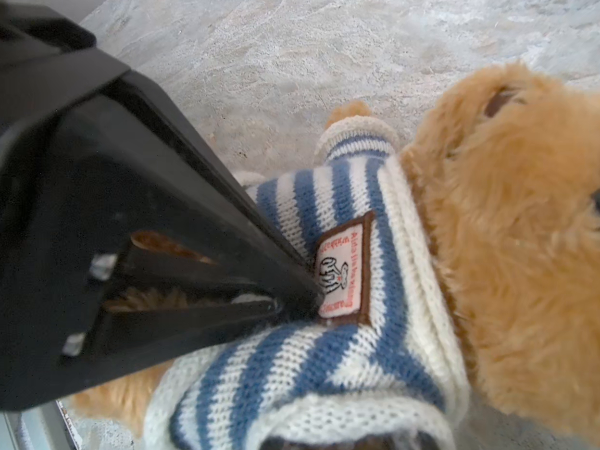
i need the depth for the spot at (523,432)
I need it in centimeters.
12.8

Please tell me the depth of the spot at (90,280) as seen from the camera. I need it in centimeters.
7.6

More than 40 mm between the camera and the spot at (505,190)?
Yes.

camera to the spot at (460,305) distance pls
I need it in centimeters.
8.9

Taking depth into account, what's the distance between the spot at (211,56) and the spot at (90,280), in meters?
0.300

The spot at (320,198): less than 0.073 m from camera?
No.

